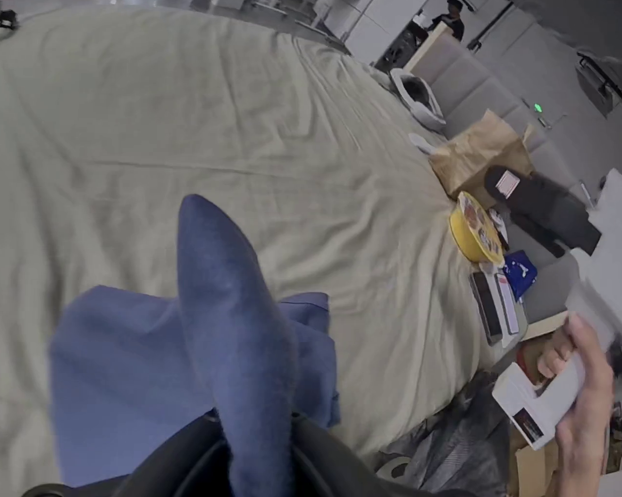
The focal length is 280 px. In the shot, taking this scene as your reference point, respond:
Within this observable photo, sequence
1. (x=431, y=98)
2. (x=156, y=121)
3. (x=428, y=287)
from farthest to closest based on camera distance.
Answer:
1. (x=431, y=98)
2. (x=428, y=287)
3. (x=156, y=121)

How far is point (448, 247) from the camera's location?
1.752 feet

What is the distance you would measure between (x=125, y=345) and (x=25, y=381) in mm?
93

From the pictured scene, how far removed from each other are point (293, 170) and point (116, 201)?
23.1 cm

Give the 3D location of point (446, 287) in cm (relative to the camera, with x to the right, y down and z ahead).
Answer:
(24.4, 6.3, 45.9)

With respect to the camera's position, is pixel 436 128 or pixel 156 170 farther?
pixel 436 128

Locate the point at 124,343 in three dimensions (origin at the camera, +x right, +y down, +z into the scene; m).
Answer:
(-0.138, 0.070, 0.165)

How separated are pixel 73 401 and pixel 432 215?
62.6 cm

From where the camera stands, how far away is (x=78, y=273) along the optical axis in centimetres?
17.0

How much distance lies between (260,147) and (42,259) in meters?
0.30

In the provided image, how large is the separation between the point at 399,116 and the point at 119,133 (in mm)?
768

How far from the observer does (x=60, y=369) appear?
0.420 ft

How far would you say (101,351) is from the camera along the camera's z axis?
0.496ft

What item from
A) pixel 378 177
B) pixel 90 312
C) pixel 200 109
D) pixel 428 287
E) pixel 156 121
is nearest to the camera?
pixel 90 312

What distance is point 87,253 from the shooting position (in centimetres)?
18.1

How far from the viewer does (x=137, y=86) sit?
1.014ft

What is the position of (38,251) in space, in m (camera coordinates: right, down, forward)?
(-0.227, -0.006, 0.155)

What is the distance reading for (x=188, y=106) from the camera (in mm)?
335

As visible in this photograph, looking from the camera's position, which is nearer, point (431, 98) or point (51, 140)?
point (51, 140)

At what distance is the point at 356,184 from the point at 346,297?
0.680 ft

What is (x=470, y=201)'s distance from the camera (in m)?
0.60

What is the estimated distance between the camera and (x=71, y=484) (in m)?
0.09

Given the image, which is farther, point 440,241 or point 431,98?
point 431,98
